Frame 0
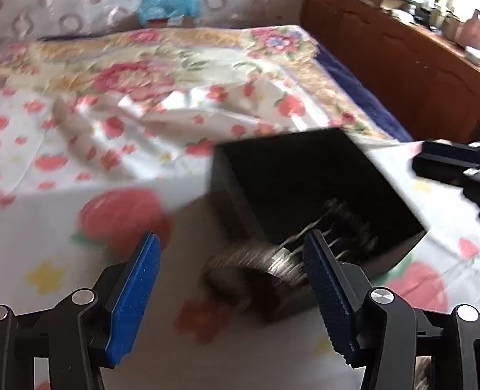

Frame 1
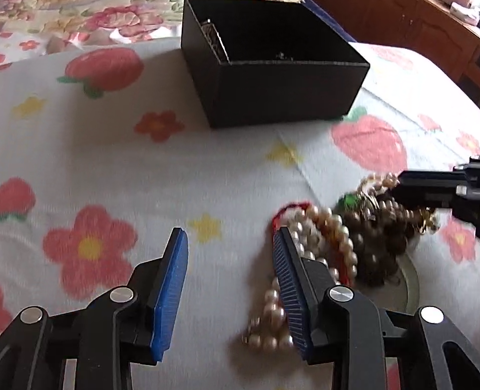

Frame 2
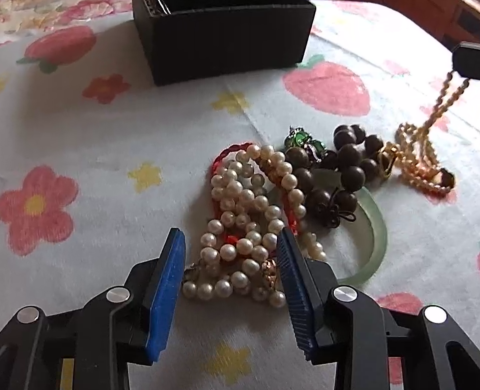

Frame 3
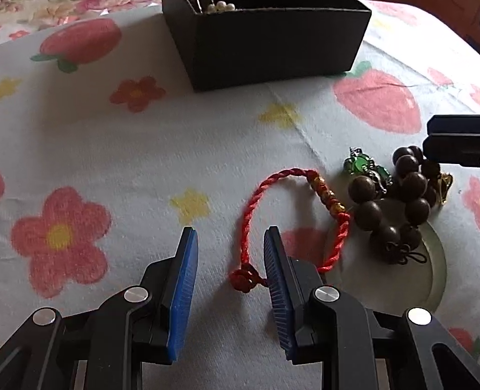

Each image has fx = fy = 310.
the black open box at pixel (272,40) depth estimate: 16.9 cm
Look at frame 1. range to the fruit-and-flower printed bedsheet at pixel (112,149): 19.4 cm
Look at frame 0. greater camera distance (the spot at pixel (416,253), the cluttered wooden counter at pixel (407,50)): The cluttered wooden counter at pixel (407,50)
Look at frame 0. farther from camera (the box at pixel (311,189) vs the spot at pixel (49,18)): The spot at pixel (49,18)
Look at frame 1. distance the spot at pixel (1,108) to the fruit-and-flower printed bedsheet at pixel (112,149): 12.5 cm
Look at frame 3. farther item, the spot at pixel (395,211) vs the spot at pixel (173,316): The spot at pixel (395,211)
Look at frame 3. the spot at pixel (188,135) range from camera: 16.8 cm
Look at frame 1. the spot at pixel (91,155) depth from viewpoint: 18.8 cm
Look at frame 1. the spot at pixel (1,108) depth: 19.7 cm
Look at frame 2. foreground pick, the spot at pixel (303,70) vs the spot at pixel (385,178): The spot at pixel (385,178)
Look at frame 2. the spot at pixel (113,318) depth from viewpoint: 7.2 cm
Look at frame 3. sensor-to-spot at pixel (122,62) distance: 19.8 cm
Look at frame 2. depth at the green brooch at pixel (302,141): 17.5 cm
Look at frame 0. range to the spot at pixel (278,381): 17.0 cm
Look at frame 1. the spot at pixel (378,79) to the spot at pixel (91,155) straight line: 31.0 cm
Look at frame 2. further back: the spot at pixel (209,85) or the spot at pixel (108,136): The spot at pixel (209,85)
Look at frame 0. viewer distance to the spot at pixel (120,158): 59.7 cm
